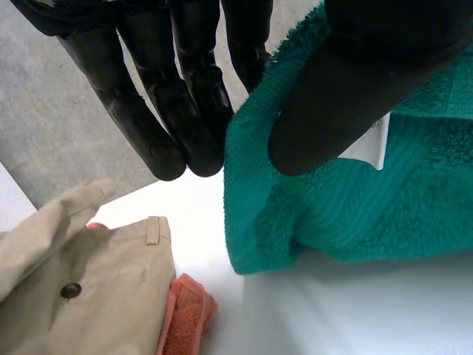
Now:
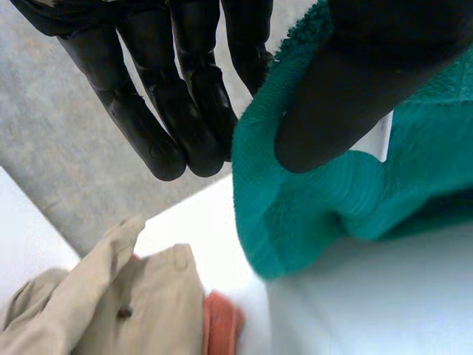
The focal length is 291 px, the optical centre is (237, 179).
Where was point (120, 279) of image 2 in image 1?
[75, 250]
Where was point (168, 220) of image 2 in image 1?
[150, 194]
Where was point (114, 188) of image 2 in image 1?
[94, 153]
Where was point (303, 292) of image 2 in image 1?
[293, 284]
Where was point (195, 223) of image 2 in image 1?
[178, 199]
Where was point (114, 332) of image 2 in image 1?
[52, 312]
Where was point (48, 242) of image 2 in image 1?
[11, 205]
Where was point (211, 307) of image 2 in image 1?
[178, 292]
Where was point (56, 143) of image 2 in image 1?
[30, 95]
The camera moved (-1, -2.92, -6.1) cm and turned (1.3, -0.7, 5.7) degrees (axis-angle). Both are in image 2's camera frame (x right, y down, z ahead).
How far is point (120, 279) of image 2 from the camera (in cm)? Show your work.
Match in image 1: (75, 250)
Lens distortion: small
Without the rotation = (75, 250) rotated by (-1.3, 0.7, -5.7) degrees = (87, 272)
Disparity in x = 87 - 120 = -33 px
Pixels from centre = 87 - 237 = -150 px
Depth = (focal length * move right - pixels from centre * move ahead) / disparity = (291 * (-1) - (-150) * (-6.1)) / (-33) = (-291 - 915) / (-33) = -1206 / (-33) = 36.5 cm
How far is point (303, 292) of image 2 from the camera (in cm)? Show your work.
Match in image 1: (293, 284)
Lens distortion: small
Without the rotation = (293, 284) rotated by (-1.3, 0.7, -5.7) degrees = (308, 285)
Disparity in y = 285 - 292 = -7 px, too small to triangulate
Depth by eye ≈ 30.5 cm
